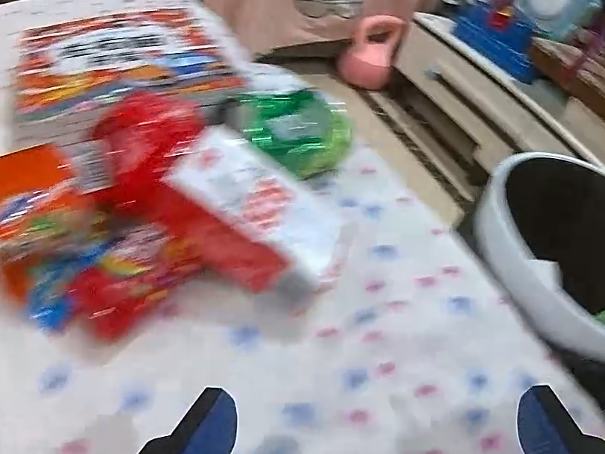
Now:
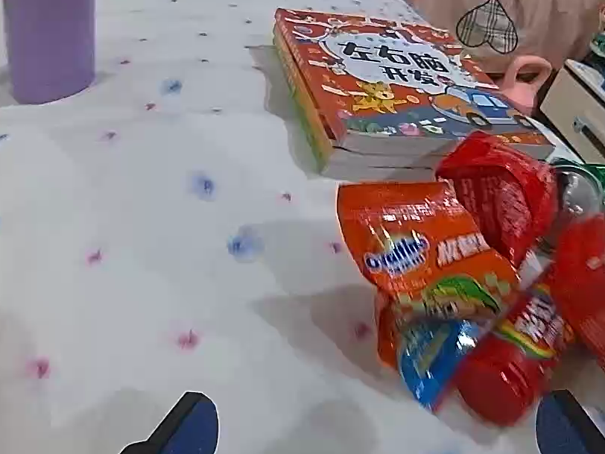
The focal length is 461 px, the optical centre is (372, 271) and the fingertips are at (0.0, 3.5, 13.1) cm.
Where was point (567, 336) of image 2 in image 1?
[181, 253]
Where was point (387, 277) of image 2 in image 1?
out of view
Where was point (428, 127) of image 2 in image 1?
[104, 100]
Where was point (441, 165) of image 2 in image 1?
[94, 129]
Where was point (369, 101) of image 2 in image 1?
[63, 91]
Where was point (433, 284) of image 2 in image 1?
[24, 228]
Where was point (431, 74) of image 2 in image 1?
[141, 51]
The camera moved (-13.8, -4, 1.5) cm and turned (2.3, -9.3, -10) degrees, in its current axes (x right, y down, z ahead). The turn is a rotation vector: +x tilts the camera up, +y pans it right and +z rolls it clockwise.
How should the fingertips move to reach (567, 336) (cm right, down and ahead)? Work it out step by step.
In image 1: (181, 253)
Lens distortion: too large to triangulate
Depth by eye ≈ 18.3 cm
Right of the camera ≈ 8.3 cm
Down from the camera ≈ 2.8 cm
Offset = (right, down, depth) - fingertips = (8.3, 2.8, 18.3) - (0.0, 3.5, 13.1) = (8.3, -0.7, 5.2) cm
Is that point where the fingertips would close? no
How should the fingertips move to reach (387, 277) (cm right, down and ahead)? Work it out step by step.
In image 1: out of view, so can't triangulate
Depth by eye ≈ 15.9 cm
Right of the camera = (x - centre x) · depth / focal length = (387 - 372) · 15.9 / 461 = 0.5 cm
Down from the camera = (y - centre y) · depth / focal length = (277 - 271) · 15.9 / 461 = 0.2 cm
Offset = (right, down, depth) - fingertips = (0.5, 0.2, 15.9) - (0.0, 3.5, 13.1) = (0.5, -3.3, 2.8) cm
Is that point where the fingertips would close? no
